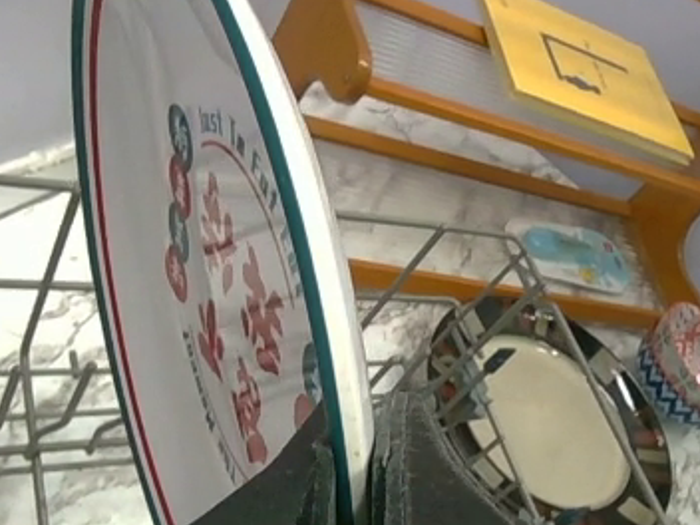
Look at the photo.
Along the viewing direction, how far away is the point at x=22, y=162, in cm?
56.2 cm
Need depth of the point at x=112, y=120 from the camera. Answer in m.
0.216 m
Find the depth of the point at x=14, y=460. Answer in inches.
16.4 in
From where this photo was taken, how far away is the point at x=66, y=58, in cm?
53.1 cm
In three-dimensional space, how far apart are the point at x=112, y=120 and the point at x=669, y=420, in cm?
63.9 cm
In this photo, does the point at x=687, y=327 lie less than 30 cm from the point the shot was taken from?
no
